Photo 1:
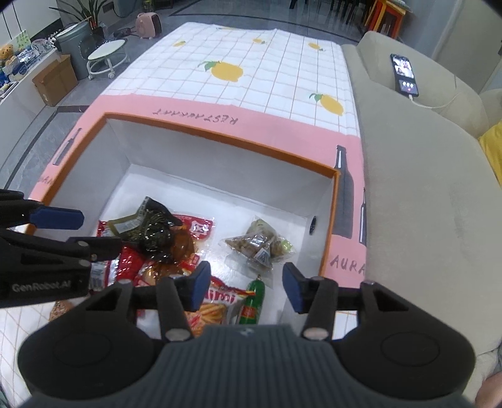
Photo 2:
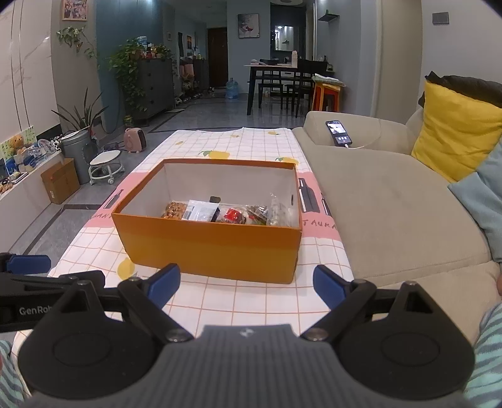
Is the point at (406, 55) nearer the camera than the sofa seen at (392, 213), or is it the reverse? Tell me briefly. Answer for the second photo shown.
The sofa seen at (392, 213) is nearer the lens.
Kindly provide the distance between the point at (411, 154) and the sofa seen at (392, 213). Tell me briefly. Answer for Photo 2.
Somewhere around 62.1 centimetres.
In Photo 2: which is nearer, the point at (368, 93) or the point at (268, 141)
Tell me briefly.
Pretty sure it's the point at (268, 141).
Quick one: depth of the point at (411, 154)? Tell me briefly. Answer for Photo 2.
The depth is 89.5 centimetres.
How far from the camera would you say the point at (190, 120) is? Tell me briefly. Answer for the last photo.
Around 305.3 centimetres.
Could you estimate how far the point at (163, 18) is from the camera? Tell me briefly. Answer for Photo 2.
Estimated at 302.3 centimetres.
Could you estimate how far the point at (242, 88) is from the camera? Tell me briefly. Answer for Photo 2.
466.6 centimetres or so.
